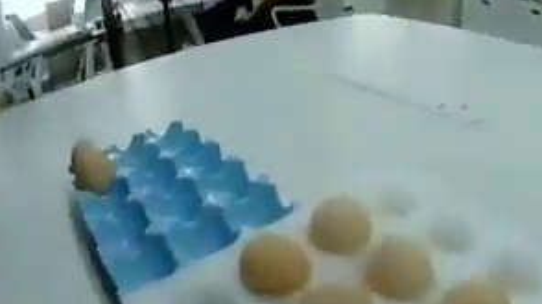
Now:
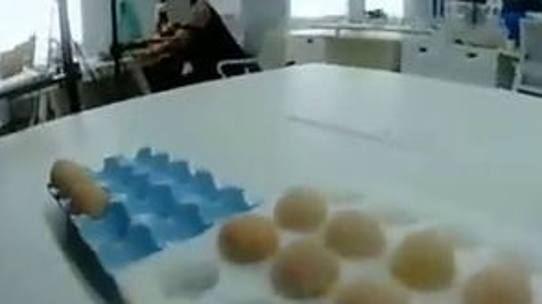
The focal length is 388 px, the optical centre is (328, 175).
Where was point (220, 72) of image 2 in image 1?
[274, 20]
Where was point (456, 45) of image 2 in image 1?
[519, 0]
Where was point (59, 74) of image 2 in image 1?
[99, 29]
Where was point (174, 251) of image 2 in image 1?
[191, 272]
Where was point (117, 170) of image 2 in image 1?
[143, 151]
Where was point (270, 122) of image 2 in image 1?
[318, 86]
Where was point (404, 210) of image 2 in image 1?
[456, 231]
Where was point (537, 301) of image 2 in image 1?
out of view
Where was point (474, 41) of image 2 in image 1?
out of view
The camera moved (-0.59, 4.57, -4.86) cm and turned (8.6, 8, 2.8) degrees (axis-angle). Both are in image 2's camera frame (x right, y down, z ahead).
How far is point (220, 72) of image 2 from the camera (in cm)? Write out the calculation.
Same point in image 1: (274, 20)
Lens distortion: too large to triangulate
Depth by eye ≈ 235.0 cm
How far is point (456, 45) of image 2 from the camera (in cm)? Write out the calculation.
Same point in image 1: (519, 0)
Lens distortion: too large to triangulate
Depth by eye ≈ 256.6 cm
